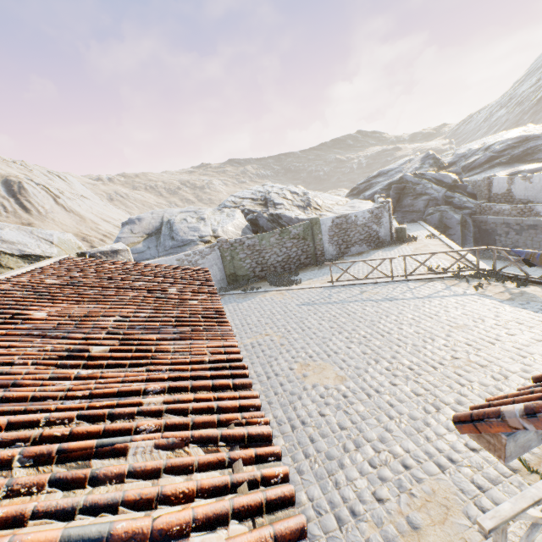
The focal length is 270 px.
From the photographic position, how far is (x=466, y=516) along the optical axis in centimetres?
400

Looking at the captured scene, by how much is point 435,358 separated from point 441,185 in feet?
82.7

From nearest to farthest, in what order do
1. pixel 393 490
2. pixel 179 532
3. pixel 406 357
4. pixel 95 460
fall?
pixel 179 532, pixel 95 460, pixel 393 490, pixel 406 357

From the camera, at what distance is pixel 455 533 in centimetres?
385

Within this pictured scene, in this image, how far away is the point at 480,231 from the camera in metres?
23.7

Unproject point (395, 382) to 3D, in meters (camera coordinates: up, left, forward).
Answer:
(-2.81, -3.13, 6.84)

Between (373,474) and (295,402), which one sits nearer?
(373,474)

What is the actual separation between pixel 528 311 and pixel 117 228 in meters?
43.0

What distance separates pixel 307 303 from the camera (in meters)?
12.7

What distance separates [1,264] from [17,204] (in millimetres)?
28127

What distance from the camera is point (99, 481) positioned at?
5.83 ft

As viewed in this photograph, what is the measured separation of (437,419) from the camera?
5609mm

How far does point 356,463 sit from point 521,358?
516 cm

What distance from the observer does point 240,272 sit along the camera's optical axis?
17.5 metres

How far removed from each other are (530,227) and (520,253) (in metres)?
13.1

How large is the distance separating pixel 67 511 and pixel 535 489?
185 inches

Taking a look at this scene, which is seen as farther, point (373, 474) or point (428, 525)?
point (373, 474)

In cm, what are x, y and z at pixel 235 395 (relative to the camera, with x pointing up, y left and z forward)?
(-128, 36, 278)

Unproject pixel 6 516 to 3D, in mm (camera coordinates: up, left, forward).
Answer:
(-1353, 1461, 1496)

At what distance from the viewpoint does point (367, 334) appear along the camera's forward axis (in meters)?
9.16

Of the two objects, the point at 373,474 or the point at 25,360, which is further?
the point at 373,474

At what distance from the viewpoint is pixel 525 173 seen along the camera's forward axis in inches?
992

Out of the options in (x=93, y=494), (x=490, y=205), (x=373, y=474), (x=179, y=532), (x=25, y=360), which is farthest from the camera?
(x=490, y=205)
